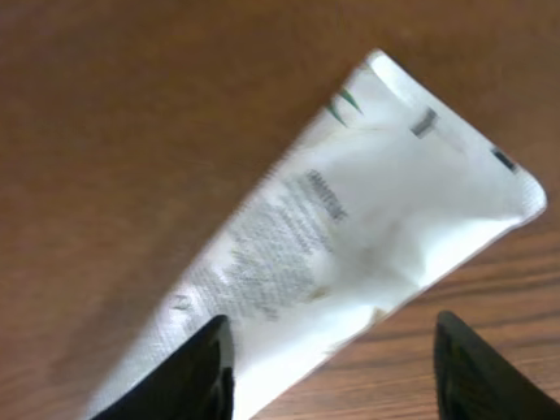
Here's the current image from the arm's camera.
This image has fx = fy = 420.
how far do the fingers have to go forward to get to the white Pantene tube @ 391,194 about 0.058 metres
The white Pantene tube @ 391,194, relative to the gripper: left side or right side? right
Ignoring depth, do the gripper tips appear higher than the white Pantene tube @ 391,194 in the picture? no
